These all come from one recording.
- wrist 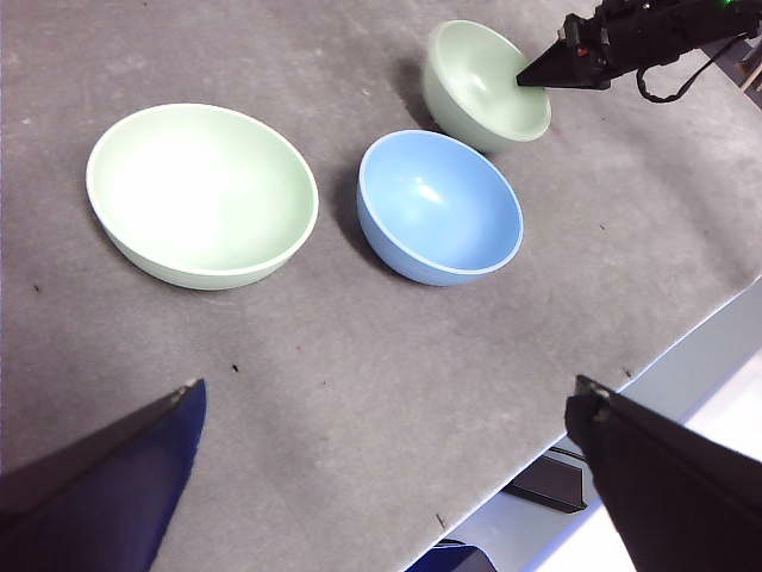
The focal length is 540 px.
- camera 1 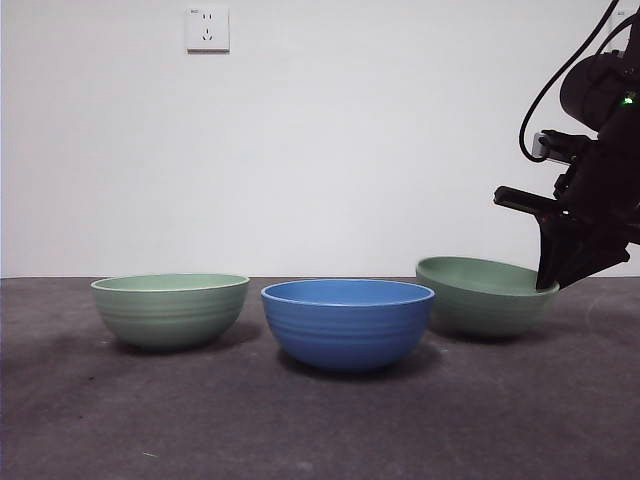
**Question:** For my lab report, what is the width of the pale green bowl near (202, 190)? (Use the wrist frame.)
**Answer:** 13.8 cm.

